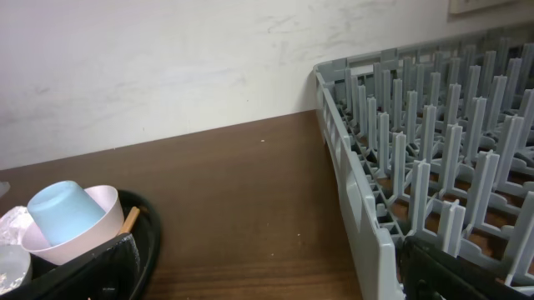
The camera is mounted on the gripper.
Ignoring left-right and up-down, how far ahead of the fingers along the approach axis is the cup at (61, 212)? No need to be exact.
7 inches

Say how far the tool tip is from the bowl at (98, 224). No need to be exact.
13 inches

How big is the sideways gap from the hand to the cup at (61, 212), and which way? No need to be exact.
10 inches left

